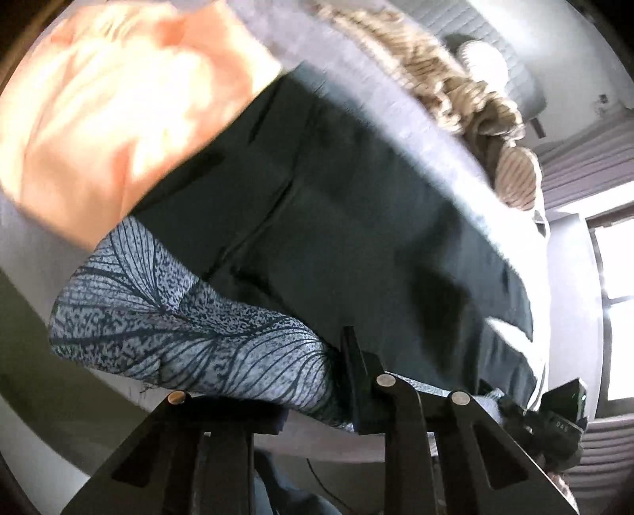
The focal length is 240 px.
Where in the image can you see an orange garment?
(119, 119)

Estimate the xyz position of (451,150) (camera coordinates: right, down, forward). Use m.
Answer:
(0.270, -0.244, 0.405)

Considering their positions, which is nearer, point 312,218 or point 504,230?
point 312,218

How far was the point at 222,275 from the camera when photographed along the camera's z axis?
131 mm

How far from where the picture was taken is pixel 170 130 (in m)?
0.133

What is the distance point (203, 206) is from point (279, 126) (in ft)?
0.356

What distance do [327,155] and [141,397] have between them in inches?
9.71

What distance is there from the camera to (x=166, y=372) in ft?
0.220

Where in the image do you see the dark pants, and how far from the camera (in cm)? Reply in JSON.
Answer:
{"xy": [337, 206], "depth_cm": 19.9}

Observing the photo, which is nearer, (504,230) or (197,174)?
(197,174)

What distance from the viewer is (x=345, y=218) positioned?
0.199m

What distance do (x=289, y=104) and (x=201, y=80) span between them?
0.093 m

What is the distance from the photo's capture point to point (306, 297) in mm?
147

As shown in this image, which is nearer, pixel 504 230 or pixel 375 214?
pixel 375 214

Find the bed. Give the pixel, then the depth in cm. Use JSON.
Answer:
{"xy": [396, 103], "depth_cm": 33.5}

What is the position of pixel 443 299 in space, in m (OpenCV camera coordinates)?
(0.129, 0.031, 0.228)

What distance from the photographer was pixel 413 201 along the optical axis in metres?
0.267

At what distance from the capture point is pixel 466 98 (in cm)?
42.9

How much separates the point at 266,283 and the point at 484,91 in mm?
763

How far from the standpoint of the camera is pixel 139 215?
0.116 m
